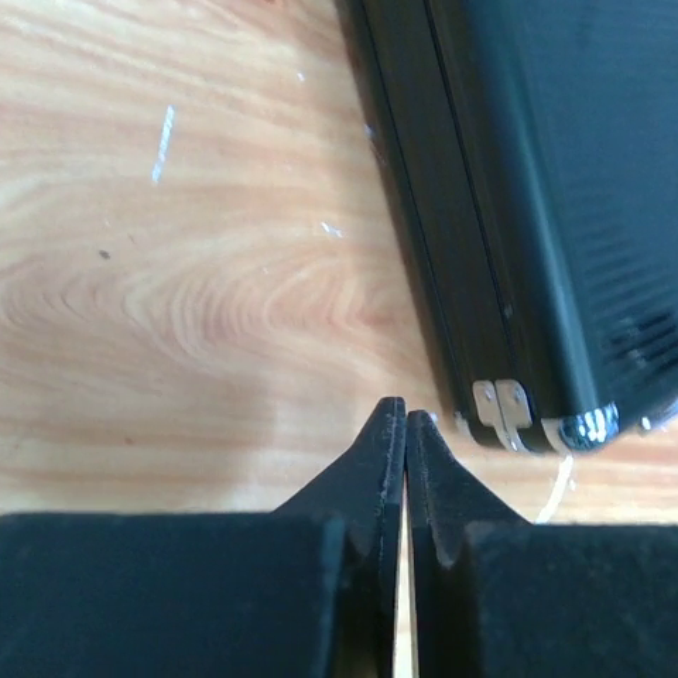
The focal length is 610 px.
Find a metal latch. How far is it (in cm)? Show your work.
Position in the image: (500, 396)
Edges: (498, 380), (509, 449)
Apparent size = √((509 - 498)² + (449 - 380)²) = 70 px
Actual size ≈ 2.3 cm
Distance from the camera = focal length × actual size / apparent size = 610 × 2.3 / 70 = 20.0 cm
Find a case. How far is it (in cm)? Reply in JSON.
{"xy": [629, 147], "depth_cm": 19.0}
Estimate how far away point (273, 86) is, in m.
0.189
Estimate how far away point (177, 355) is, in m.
0.167
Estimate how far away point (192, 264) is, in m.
0.171
